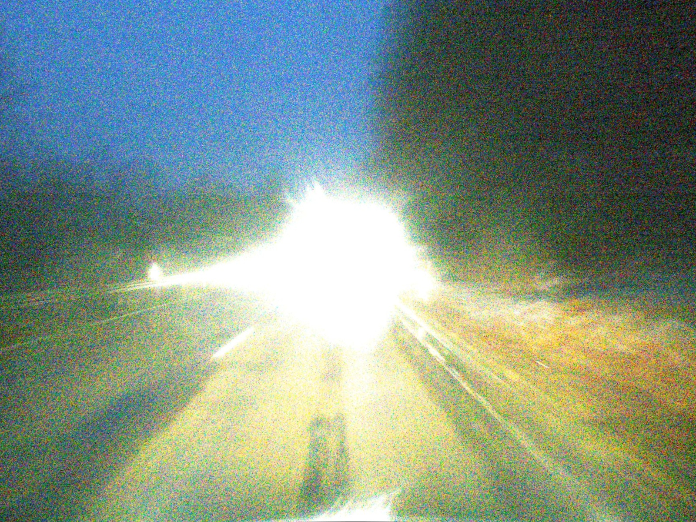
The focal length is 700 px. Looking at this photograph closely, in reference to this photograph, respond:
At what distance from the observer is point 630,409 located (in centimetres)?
641

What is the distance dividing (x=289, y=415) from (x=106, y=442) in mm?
1802

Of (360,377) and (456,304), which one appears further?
(456,304)

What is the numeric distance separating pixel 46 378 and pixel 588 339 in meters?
7.20

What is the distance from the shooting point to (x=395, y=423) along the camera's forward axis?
6.75 m

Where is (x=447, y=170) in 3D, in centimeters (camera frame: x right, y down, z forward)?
(622, -536, 4375)

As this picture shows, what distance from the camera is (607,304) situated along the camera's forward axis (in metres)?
10.6

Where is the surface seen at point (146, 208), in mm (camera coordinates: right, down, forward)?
(-21658, -5399, 75742)

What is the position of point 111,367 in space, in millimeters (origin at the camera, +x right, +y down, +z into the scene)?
(-3325, 1433, 9905)

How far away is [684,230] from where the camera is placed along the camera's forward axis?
576 inches

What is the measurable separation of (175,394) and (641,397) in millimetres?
4858

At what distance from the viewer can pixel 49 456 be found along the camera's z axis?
5568 millimetres

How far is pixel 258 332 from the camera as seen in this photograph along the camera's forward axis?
47.4ft

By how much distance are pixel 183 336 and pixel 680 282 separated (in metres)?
8.77

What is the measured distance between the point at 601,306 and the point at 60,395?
7796 millimetres

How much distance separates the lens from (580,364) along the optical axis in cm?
888

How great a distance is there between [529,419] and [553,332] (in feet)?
13.8

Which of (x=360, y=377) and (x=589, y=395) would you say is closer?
(x=589, y=395)

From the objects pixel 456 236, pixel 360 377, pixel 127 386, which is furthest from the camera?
pixel 456 236

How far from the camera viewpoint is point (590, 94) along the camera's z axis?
17139 millimetres

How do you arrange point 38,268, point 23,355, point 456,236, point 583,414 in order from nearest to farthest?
1. point 583,414
2. point 23,355
3. point 456,236
4. point 38,268

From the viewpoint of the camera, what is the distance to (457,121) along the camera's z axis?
102ft

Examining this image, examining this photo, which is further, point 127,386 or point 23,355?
point 23,355
